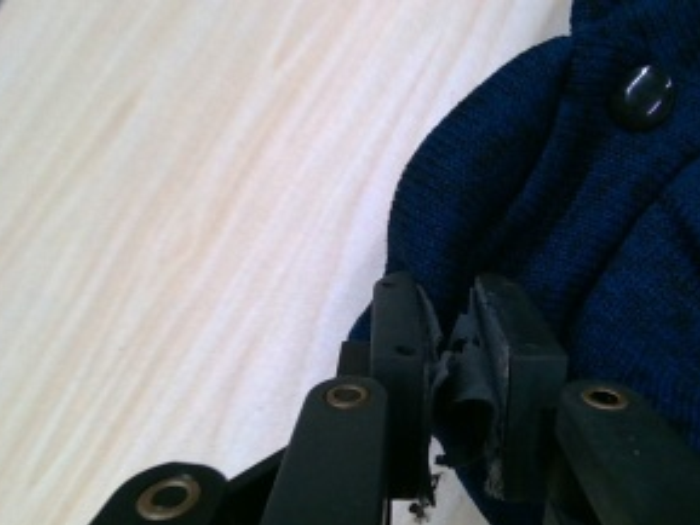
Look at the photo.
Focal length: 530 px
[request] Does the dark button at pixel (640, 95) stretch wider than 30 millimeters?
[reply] nope
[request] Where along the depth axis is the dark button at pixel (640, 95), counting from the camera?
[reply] 0.116 meters
